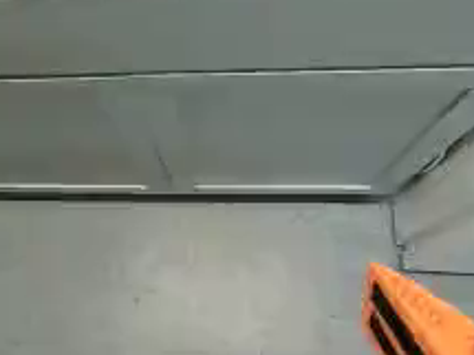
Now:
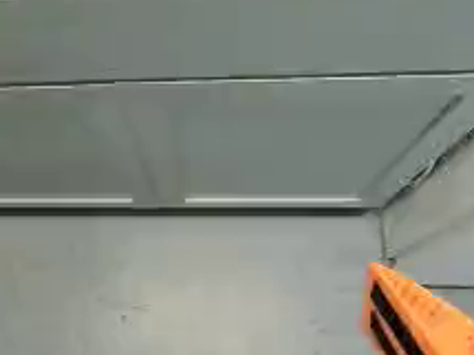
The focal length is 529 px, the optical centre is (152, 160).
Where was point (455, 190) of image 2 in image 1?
[464, 179]
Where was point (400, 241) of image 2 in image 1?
[409, 229]
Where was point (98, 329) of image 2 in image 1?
[111, 311]
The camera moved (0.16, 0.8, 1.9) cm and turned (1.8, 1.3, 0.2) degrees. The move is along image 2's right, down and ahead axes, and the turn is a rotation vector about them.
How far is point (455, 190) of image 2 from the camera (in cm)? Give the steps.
Same point in image 1: (464, 179)
Lens distortion: small
Without the rotation = (464, 179) rotated by (-1.8, -1.3, -0.2) degrees = (449, 194)
Parallax in x = 449 - 455 = -6 px, too small to triangulate
Estimated depth ≈ 79.6 cm
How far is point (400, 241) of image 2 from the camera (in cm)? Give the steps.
Same point in image 1: (409, 229)
Lens distortion: small
Without the rotation = (409, 229) rotated by (-1.8, -1.3, -0.2) degrees = (396, 244)
Parallax in x = 396 - 400 = -4 px, too small to triangulate
Estimated depth ≈ 104.6 cm
